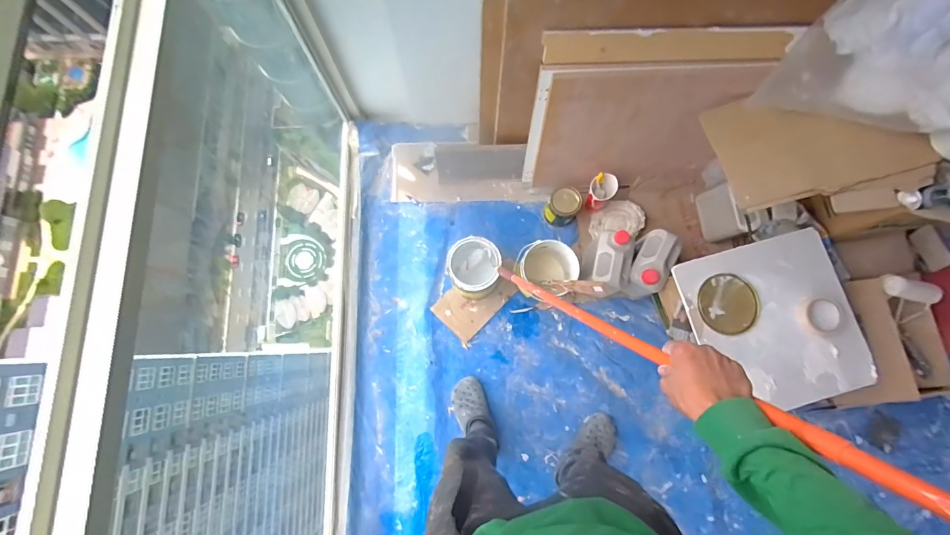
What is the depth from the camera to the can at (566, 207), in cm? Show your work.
Opposite edges: (544, 207), (582, 207)
True span across the line of sight ≈ 13.2 cm
Span in pixels = 582 - 544 = 38 px
Focal length ≈ 400 px
Depth = focal length × true span / span in pixels = 400 × 13.2 / 38 = 138.9 cm
